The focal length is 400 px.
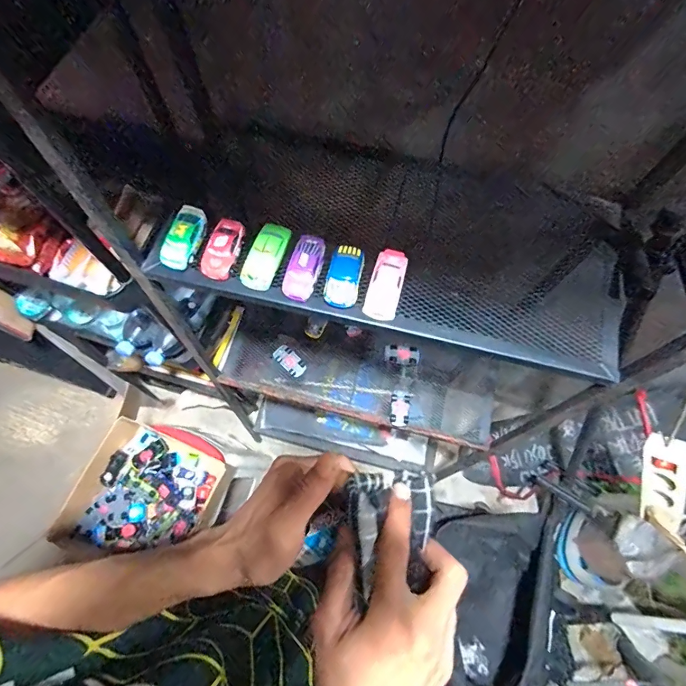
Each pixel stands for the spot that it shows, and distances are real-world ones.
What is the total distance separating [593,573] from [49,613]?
147.6 cm

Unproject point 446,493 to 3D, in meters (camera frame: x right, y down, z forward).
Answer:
(0.354, 0.518, 1.384)

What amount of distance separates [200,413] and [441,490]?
896 millimetres

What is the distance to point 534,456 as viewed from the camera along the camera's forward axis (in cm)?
123.5

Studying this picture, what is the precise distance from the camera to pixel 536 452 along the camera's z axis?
4.025 ft

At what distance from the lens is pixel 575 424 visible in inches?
44.76

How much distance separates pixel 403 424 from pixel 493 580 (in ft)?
1.380

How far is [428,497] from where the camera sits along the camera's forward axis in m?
0.276

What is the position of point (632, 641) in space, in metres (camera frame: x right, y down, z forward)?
(0.912, 0.940, 1.271)

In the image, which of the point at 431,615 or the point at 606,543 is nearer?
the point at 431,615

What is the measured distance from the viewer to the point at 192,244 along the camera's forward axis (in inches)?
18.64

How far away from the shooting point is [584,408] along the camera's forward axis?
44.19 inches

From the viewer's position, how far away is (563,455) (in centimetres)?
114.5

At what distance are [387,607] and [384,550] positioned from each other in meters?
0.029

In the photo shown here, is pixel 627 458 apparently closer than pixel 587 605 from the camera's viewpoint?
Yes

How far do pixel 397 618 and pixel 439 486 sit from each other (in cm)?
127.5

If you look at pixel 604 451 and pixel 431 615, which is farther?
pixel 604 451

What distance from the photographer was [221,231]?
18.73 inches

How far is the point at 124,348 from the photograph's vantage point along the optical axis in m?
0.812

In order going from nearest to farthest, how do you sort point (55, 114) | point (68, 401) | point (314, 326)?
point (55, 114) < point (314, 326) < point (68, 401)

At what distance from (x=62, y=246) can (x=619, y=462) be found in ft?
4.263

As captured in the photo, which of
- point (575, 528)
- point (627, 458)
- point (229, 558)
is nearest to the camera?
point (229, 558)

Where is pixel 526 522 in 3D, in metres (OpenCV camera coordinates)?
(0.387, 0.378, 0.849)
